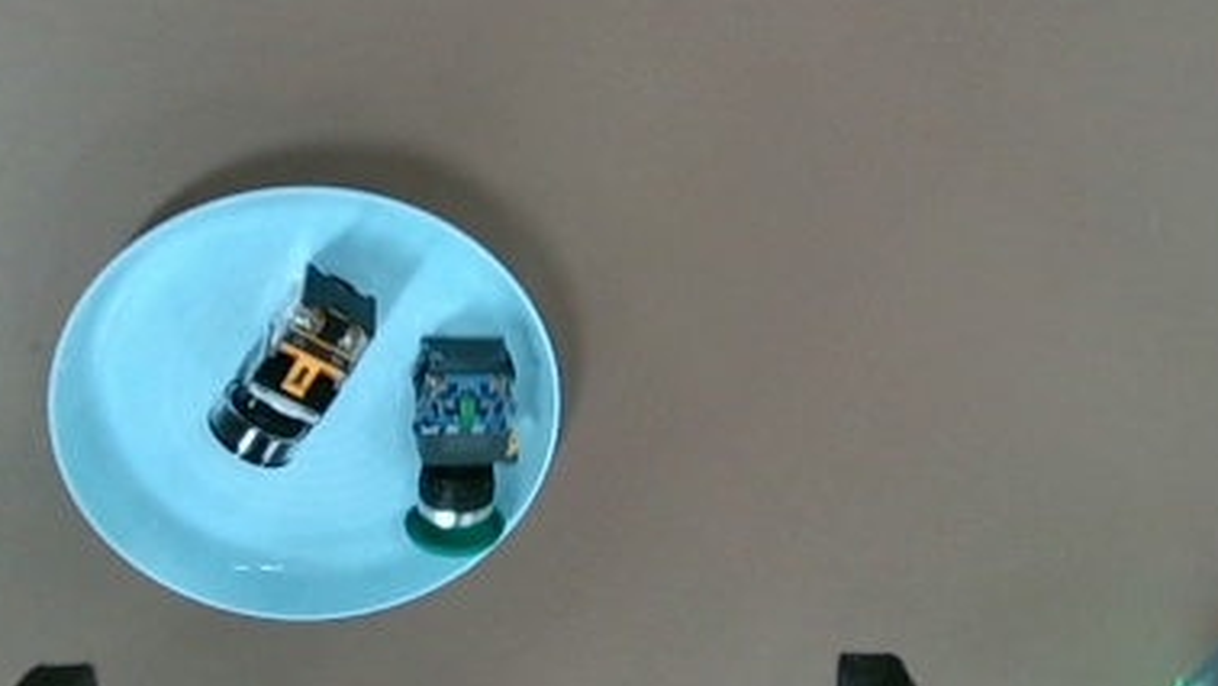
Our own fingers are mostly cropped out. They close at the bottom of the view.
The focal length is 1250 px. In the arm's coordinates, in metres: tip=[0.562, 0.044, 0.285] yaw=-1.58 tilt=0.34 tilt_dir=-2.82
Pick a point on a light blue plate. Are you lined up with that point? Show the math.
Light blue plate: pixel (304, 542)
Going straight down, the gripper lands at: (424, 52)
Gap right in the image: about -0.060 m
Gap up in the image: about -0.200 m
Image right, in the arm's axes = (cos(yaw), sin(yaw)) = (cos(-1.58), sin(-1.58)) = (-0.009, -1.000)
Image up, in the arm's axes = (-sin(yaw), cos(yaw)) = (1.000, -0.009)
Move = gap right * image right + gap up * image up = -0.060 * (-0.009, -1.000) + (-0.200) * (1.000, -0.009) = (-0.199, 0.062) m
Target = tip + move = (0.562, 0.044) + (-0.199, 0.062) = (0.363, 0.106) m
Distance to move = sqrt((-0.199)^2 + 0.062^2) = 0.208 m
Lined up (within 0.02 m)? 0.208 >= 0.02, so no
